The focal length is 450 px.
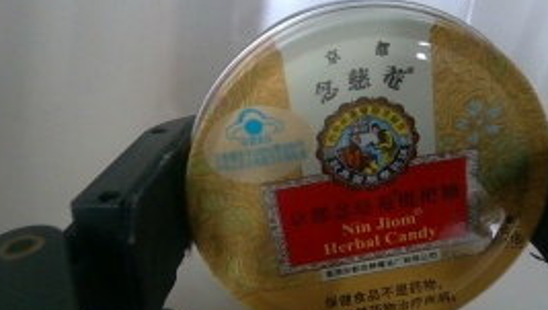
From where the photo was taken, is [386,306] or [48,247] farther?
[386,306]

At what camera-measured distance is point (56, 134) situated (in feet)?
0.638

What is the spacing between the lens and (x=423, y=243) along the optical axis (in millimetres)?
85

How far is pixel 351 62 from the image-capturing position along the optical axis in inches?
2.84

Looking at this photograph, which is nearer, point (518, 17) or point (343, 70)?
point (343, 70)

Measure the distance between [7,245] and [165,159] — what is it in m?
0.026

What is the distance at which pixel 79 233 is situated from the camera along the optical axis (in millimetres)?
71

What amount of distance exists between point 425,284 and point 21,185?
182 millimetres

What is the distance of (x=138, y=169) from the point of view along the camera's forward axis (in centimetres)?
7.8

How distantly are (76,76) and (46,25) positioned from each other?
22mm

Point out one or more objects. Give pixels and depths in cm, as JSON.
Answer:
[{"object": "plastic bin", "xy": [68, 3], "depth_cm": 17.2}, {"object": "round gold candy tin", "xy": [370, 167], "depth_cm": 7.9}]

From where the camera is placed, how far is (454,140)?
7.8 centimetres

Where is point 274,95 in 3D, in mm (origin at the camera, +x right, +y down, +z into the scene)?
(0, -10, 75)

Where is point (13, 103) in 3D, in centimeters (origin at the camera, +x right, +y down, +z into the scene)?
(-10.5, -2.1, 19.0)

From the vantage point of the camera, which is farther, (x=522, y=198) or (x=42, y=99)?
(x=42, y=99)

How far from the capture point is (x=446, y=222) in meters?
0.084

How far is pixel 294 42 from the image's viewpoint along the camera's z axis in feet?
0.235
